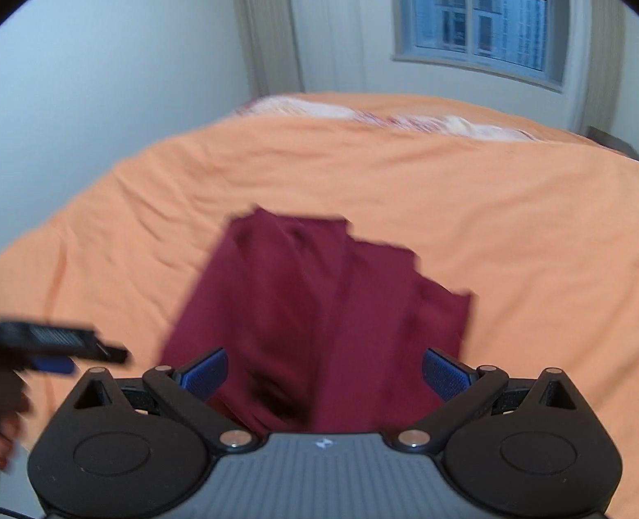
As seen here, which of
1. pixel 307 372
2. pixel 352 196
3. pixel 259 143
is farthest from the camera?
pixel 259 143

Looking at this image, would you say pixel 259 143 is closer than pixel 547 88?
Yes

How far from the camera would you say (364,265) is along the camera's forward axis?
35.5cm

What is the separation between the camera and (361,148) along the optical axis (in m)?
0.582

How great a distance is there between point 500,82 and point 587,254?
2236mm

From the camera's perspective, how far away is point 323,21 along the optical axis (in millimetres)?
1950

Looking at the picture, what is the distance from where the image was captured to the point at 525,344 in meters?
0.265

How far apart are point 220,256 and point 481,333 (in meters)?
0.305

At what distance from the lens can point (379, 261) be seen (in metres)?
0.355

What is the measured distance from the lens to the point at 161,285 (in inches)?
16.09

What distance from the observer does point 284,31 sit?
2.051 meters

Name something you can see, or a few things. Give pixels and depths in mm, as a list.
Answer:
- pale patterned cover [363, 114]: 711 mm

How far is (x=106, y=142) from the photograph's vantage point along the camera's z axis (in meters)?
1.437

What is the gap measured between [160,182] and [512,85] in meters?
2.469

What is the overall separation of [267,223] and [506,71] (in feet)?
8.128

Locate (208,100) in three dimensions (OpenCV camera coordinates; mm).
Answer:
(-872, -1269, 2074)

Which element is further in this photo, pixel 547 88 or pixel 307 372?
pixel 547 88

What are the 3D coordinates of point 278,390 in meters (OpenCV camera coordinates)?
(-0.037, 0.115, 0.251)
